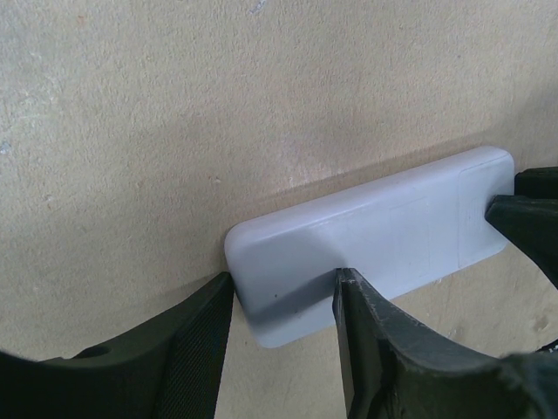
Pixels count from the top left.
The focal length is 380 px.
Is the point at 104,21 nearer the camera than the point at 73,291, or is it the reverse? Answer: the point at 104,21
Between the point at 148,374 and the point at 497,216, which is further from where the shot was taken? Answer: the point at 497,216
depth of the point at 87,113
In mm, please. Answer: about 121 millimeters
